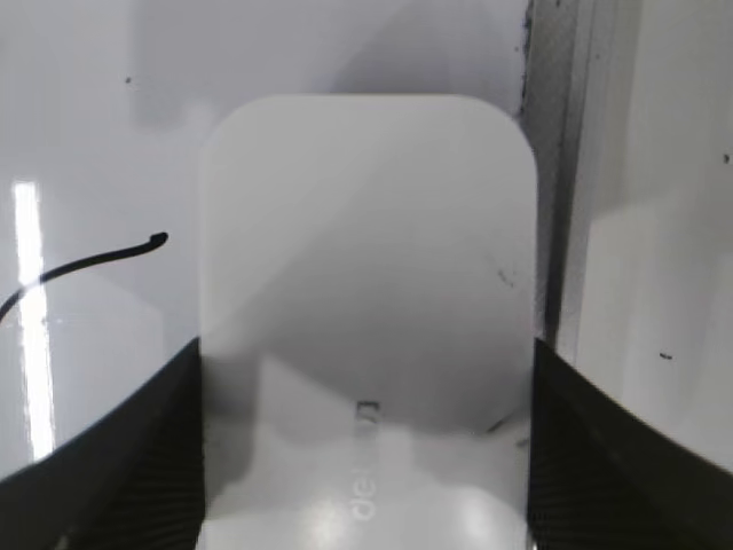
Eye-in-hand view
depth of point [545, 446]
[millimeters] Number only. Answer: 96
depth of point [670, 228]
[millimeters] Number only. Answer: 142
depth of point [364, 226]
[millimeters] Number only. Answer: 100
